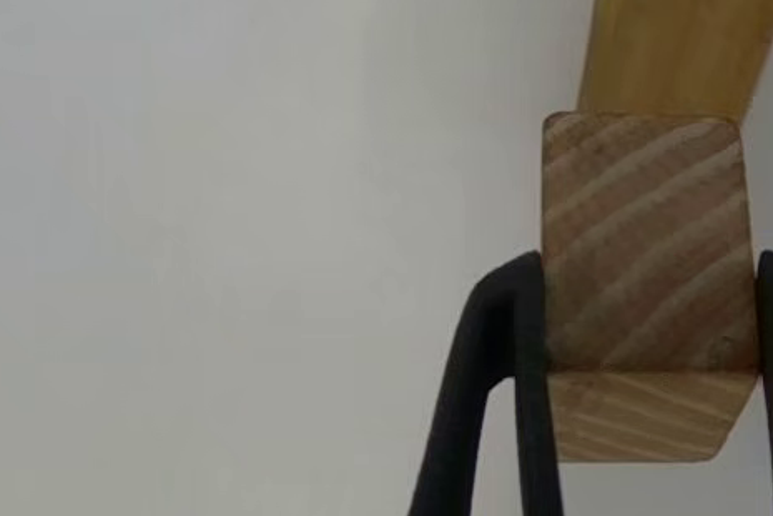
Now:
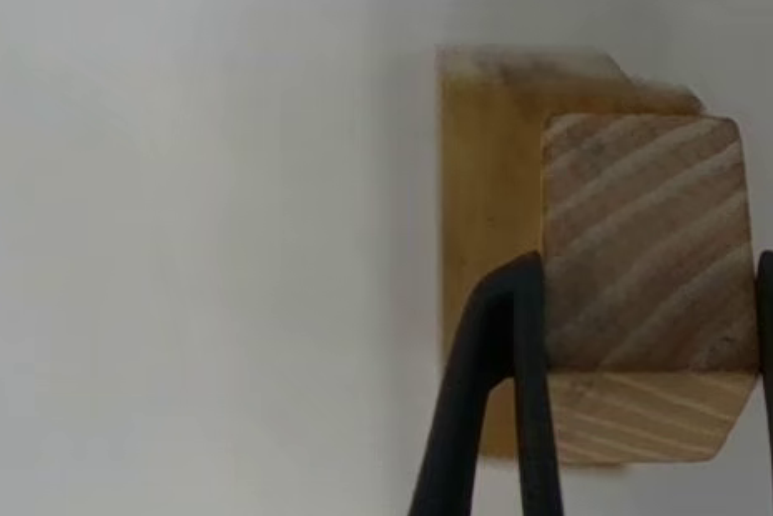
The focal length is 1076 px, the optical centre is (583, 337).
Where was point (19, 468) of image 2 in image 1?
[233, 192]
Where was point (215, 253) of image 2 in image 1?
[414, 41]
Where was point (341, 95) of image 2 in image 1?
out of view
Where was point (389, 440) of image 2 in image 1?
[516, 217]
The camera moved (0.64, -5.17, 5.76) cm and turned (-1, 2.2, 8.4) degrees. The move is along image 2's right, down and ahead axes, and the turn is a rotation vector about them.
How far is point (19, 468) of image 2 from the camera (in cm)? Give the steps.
In image 1: (233, 192)
Lens distortion: small
Corrected for the turn = (233, 192) rotated by (1, -2.2, -8.4) degrees = (167, 227)
Disparity in y = 227 - 468 = -241 px
Pixels from centre = 227 - 337 = -110 px
Depth = (focal length · move down - pixels from centre · move ahead) / disparity = (1076 · (-5.17) - (-110) · 5.76) / (-241) = (-5562.92 - (-633.6)) / (-241) = -4929.32 / (-241) = 20.5 cm
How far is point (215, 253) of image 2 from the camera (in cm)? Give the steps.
In image 1: (414, 41)
Lens distortion: small
Corrected for the turn = (414, 41) rotated by (1, -2.2, -8.4) degrees = (327, 50)
Disparity in y = 50 - 253 = -203 px
Pixels from centre = 50 - 337 = -287 px
Depth = (focal length · move down - pixels from centre · move ahead) / disparity = (1076 · (-5.17) - (-287) · 5.76) / (-203) = (-5562.92 - (-1653.12)) / (-203) = -3909.8 / (-203) = 19.3 cm
